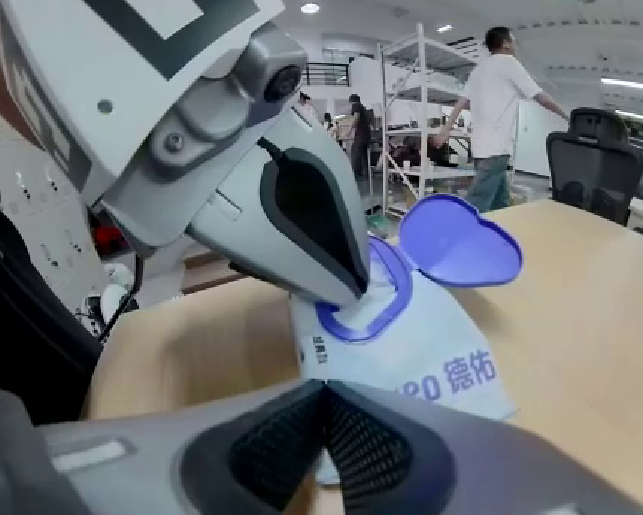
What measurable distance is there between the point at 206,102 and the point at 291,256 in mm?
82

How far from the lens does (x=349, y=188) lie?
0.142m

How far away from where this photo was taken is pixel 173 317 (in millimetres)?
209

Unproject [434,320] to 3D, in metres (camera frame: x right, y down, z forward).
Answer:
(0.068, 0.037, 0.124)

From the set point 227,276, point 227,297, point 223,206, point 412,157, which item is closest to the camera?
point 223,206

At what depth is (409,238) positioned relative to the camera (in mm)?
180

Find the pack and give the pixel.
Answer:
(443, 366)

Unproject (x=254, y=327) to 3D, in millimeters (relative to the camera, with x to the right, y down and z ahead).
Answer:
(-60, 62, 189)

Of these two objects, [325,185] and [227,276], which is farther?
[227,276]

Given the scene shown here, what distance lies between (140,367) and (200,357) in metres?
0.059

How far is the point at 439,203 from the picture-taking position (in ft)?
0.671

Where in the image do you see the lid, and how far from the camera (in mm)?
(457, 245), 163 mm

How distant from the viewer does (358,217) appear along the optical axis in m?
0.145

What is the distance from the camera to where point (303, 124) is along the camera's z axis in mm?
123

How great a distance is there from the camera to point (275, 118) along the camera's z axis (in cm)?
11.2

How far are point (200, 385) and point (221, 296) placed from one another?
113 millimetres

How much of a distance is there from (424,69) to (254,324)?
96.72 inches

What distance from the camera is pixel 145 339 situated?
0.596 feet

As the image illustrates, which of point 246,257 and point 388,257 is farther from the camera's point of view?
point 388,257
